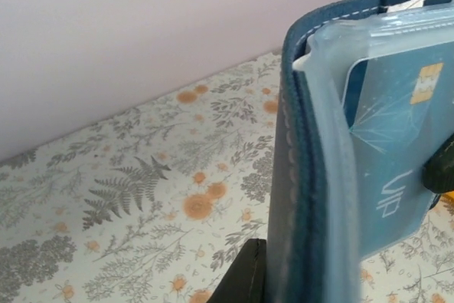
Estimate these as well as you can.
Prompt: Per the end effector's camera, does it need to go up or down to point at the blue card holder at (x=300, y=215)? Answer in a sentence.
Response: Going by the hand-eye camera, the hand must shift toward the blue card holder at (x=300, y=215) up.

